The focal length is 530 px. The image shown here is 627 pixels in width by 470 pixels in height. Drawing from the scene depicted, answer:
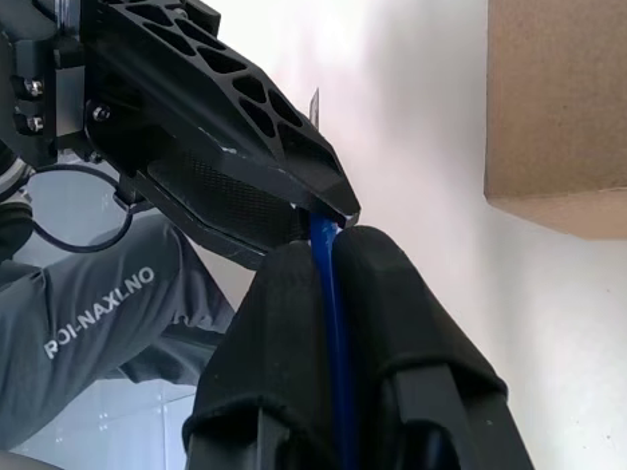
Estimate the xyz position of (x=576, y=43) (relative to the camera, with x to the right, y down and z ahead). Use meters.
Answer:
(0.052, -0.038, 0.102)

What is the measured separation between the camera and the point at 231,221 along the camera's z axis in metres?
0.13

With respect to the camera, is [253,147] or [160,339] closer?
[253,147]

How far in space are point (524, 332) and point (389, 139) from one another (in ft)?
0.35

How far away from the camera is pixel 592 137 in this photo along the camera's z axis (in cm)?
9.8

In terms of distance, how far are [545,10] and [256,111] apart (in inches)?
2.49

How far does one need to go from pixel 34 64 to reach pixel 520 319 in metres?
0.17

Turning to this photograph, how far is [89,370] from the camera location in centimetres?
68.5

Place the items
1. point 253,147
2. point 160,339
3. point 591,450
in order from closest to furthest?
point 253,147 → point 591,450 → point 160,339

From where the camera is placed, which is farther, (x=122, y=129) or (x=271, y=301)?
(x=122, y=129)

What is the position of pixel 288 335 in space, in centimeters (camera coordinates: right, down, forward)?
(-0.3, 1.2, 6.3)

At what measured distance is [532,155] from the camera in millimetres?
106

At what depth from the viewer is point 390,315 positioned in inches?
2.60

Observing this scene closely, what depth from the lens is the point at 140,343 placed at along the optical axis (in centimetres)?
71.5

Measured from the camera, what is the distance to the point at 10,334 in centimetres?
63.1

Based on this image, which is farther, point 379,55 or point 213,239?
point 379,55

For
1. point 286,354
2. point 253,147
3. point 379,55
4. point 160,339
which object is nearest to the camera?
point 286,354

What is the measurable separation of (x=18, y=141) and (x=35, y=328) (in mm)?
590

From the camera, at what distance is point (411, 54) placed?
0.24 meters

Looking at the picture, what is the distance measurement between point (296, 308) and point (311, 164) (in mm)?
50

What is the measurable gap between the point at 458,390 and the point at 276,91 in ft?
0.26

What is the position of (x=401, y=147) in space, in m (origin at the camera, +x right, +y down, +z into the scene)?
(0.040, -0.040, 0.240)

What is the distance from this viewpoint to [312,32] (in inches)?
11.82
